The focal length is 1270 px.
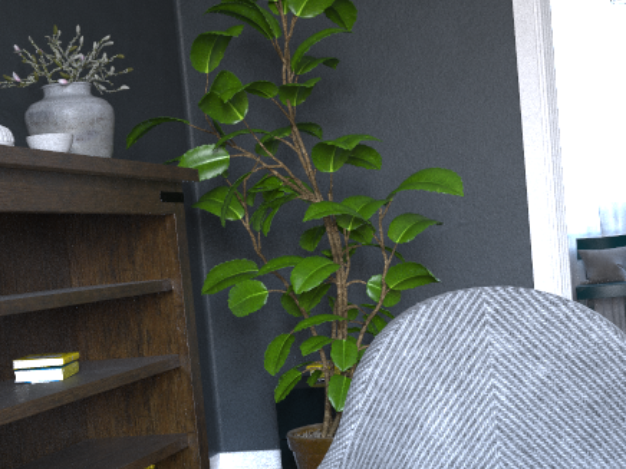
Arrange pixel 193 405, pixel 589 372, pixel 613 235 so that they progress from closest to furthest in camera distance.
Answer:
pixel 589 372 < pixel 193 405 < pixel 613 235

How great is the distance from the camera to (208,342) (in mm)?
5311

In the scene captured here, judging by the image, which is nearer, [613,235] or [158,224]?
[158,224]

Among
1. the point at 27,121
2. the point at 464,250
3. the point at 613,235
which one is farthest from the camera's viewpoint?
the point at 613,235

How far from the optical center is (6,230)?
358 cm

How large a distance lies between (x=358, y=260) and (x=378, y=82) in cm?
71

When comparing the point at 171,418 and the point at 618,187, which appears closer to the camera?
the point at 171,418

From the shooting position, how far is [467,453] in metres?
1.93

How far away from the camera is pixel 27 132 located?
354cm

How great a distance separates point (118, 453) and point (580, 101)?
6.53 m

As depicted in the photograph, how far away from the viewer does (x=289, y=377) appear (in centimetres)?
406

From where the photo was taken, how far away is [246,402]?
5286 millimetres

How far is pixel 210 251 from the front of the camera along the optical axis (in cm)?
531

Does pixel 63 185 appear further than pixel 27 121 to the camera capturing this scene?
No

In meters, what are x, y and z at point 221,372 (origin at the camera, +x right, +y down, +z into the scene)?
(-0.38, 0.58, 5.31)

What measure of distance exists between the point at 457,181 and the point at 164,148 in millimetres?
1618

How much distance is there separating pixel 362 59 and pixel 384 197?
55 centimetres

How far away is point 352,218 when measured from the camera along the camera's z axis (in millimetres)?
4068

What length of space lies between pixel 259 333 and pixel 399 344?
338 centimetres

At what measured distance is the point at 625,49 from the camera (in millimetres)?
9292

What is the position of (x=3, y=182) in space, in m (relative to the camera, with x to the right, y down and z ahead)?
(-0.67, -0.11, 2.77)

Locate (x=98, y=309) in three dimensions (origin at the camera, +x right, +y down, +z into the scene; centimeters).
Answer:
(-66, 23, 394)

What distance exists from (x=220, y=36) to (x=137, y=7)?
0.88 meters
